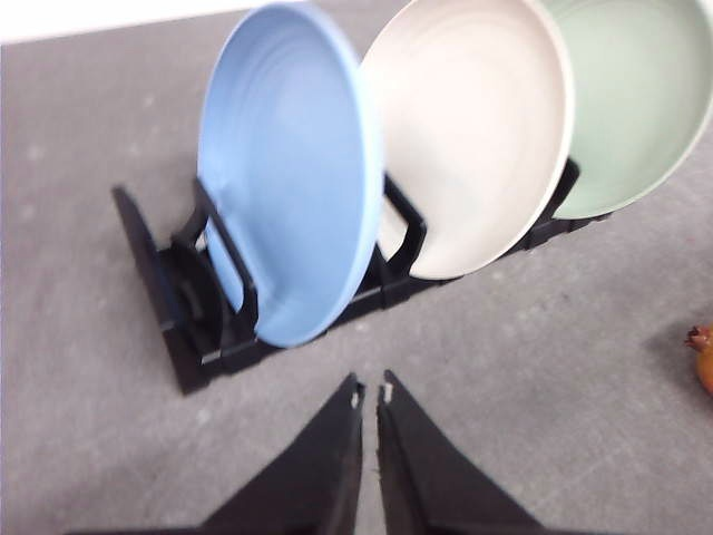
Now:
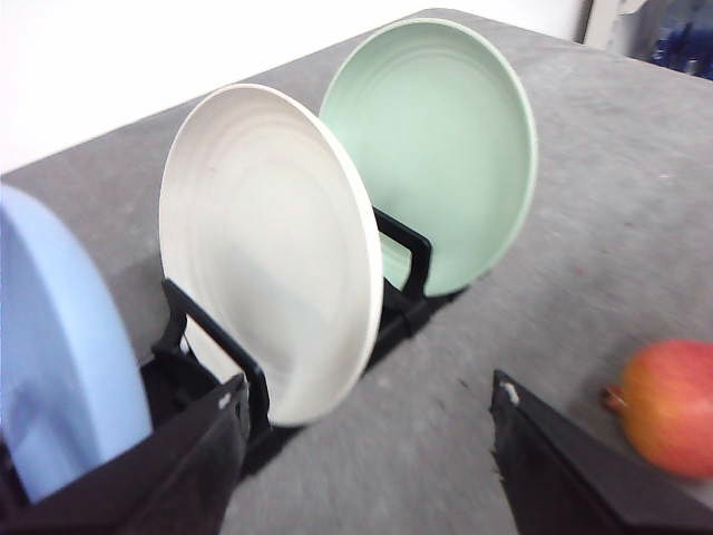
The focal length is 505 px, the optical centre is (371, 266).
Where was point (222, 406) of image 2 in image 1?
on the gripper
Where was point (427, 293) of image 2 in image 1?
[554, 216]
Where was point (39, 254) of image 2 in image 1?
[352, 65]
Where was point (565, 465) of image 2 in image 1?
on the gripper
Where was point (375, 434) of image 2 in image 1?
[484, 310]
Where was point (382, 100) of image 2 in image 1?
[567, 32]
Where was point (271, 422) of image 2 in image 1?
[409, 272]
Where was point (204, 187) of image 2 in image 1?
[400, 66]
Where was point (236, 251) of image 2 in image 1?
[411, 129]
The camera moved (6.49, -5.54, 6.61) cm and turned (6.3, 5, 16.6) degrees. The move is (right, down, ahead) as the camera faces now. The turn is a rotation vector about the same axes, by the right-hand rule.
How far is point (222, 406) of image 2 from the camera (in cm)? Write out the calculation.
Same point in image 1: it moves with the camera, so can't triangulate
Estimated depth ~ 10.5 cm
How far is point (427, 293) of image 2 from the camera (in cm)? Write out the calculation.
Same point in image 1: (554, 216)
Lens distortion: small
Without the rotation = (554, 216) rotated by (-6.3, -5, -16.6) degrees = (491, 229)
Disparity in x = 491 - 427 = 64 px
Pixels from centre = 491 - 371 = 120 px
Depth = (focal length * move right - pixels from centre * move ahead) / disparity = (505 * 6.49 - 120 * 6.61) / 64 = (3277.45 - 793.2) / 64 = 2484.25 / 64 = 38.8 cm
